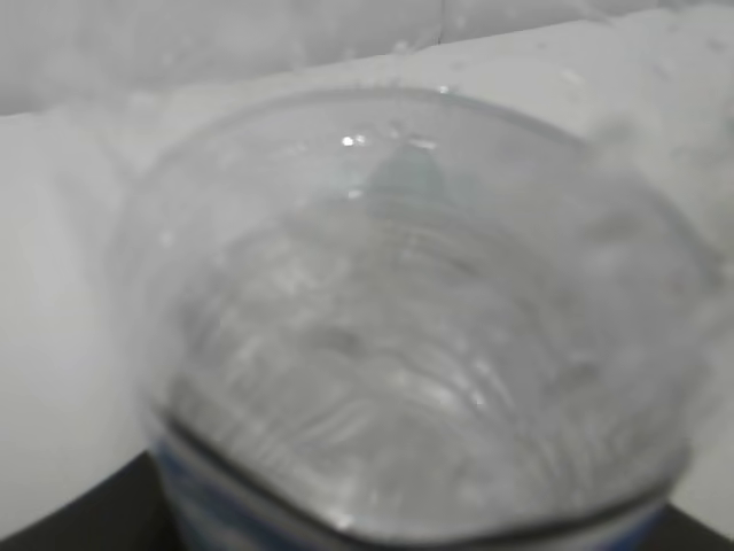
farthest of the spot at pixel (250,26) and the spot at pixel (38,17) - the spot at pixel (250,26)
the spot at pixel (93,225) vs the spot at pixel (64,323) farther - the spot at pixel (93,225)
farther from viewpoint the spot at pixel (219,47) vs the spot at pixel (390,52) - the spot at pixel (390,52)
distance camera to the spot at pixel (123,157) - 305 mm
